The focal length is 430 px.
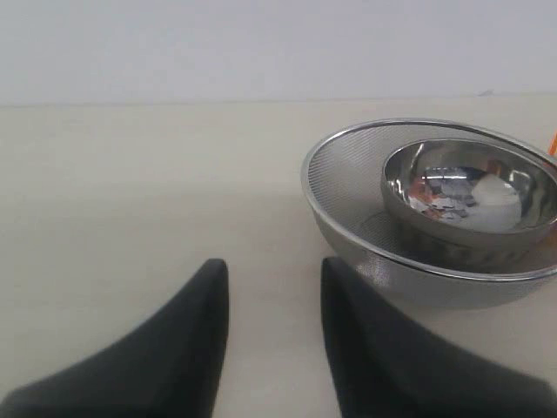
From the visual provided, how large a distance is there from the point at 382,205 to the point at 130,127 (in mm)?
385

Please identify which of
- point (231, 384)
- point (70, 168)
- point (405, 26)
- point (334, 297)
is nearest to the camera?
point (334, 297)

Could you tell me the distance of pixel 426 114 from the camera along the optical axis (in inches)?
23.46

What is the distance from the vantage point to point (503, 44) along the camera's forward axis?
0.61 metres

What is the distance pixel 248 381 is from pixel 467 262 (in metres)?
0.14

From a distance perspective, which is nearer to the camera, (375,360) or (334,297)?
(375,360)

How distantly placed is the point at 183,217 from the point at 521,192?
271 millimetres

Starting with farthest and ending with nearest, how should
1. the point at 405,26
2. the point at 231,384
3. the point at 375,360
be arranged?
the point at 405,26 > the point at 231,384 > the point at 375,360

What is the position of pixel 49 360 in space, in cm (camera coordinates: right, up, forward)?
(-14.3, -10.8, 27.3)

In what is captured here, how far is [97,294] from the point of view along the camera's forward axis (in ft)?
1.04

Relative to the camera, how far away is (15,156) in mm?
486

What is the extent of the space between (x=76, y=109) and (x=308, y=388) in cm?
50.2

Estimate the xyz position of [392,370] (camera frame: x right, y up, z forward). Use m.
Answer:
(0.016, -0.025, 0.060)

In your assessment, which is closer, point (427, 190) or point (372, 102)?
point (427, 190)

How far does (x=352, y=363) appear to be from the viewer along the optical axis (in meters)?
0.08

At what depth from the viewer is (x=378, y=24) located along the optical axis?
578 mm

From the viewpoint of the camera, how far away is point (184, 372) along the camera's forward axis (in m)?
0.08

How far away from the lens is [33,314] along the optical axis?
30.3cm

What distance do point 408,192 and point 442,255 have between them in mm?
57

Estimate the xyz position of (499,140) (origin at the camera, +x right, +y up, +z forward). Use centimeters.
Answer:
(14.1, 3.1, 27.5)

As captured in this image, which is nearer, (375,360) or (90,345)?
(375,360)

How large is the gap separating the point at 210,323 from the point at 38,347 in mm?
241

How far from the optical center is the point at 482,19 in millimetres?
588
